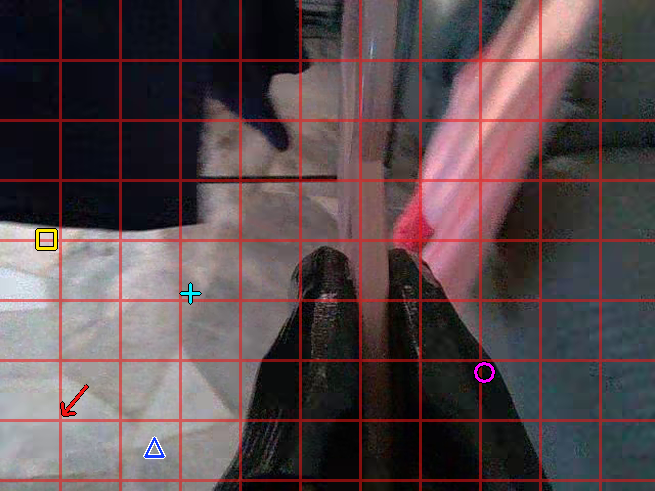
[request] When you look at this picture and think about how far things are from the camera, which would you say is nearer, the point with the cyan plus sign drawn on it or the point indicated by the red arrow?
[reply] point indicated by the red arrow
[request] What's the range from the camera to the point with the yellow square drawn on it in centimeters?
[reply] 85.2
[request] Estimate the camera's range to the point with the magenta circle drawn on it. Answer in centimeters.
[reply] 6.0
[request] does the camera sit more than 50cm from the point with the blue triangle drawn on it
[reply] yes
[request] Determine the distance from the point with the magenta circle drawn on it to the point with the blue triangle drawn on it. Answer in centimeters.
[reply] 74.1
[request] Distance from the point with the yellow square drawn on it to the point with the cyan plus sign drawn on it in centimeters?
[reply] 32.6
